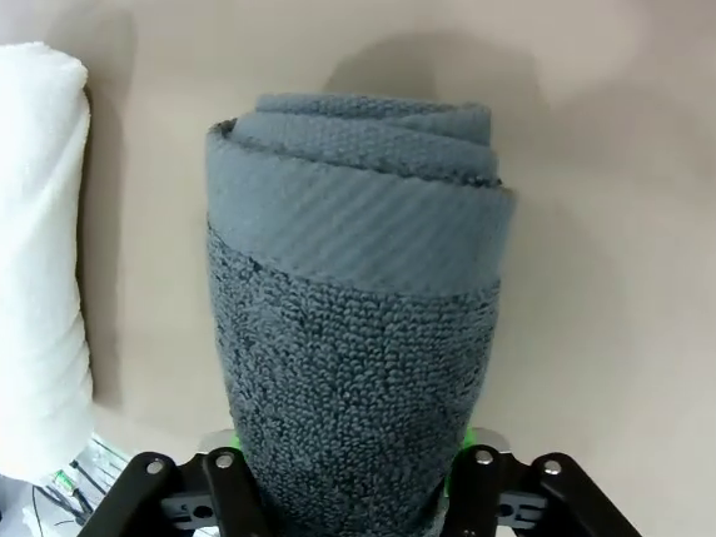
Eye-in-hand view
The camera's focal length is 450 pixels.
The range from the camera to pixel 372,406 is 3.4 in.
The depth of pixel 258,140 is 3.2 in.
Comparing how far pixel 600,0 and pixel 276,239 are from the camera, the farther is pixel 600,0.
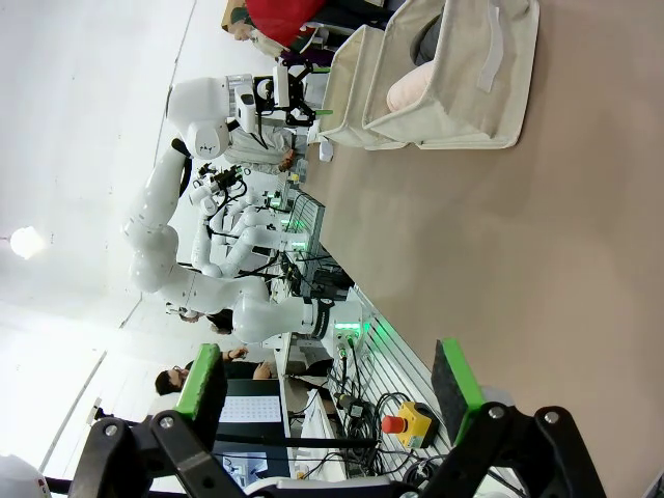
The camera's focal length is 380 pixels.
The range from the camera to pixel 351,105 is 25.6 in.
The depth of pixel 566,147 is 12.8 in.
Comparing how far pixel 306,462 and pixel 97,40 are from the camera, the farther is pixel 97,40.
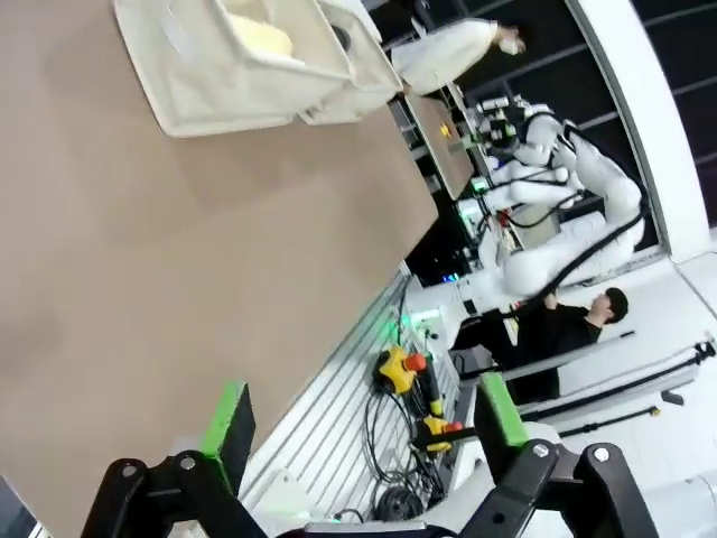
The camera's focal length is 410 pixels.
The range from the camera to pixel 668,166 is 120.4 in.
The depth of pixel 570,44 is 124.1 in.
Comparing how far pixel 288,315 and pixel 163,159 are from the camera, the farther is pixel 288,315.
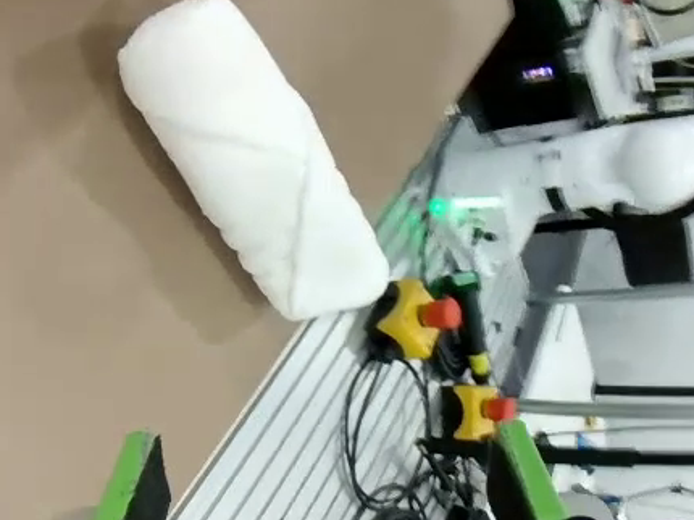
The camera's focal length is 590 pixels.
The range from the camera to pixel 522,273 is 44.6 in.
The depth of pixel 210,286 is 14.7 in.
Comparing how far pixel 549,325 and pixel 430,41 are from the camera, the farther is pixel 549,325.
